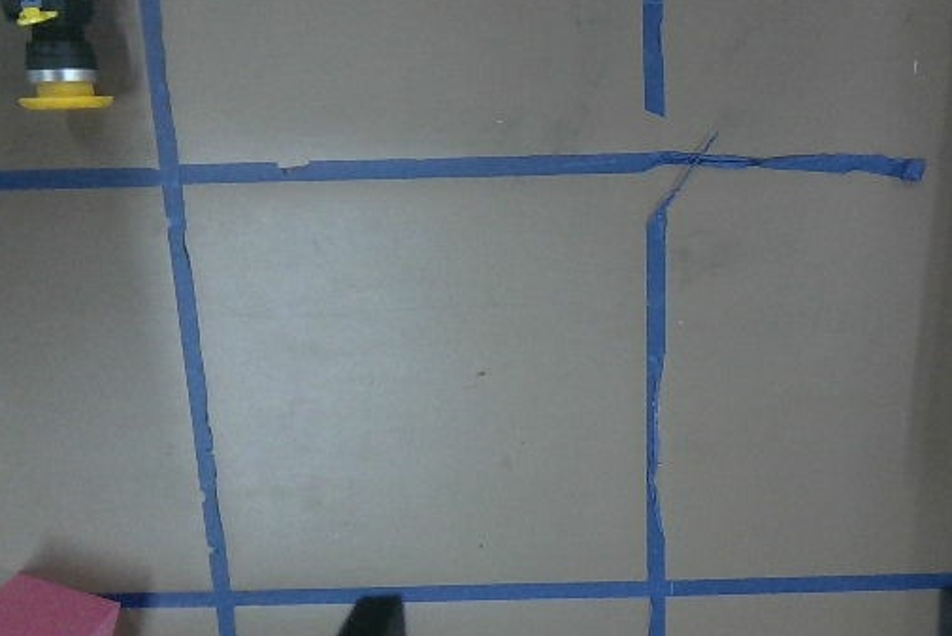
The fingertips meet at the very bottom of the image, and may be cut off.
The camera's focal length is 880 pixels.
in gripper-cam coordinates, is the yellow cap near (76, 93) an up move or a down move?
up

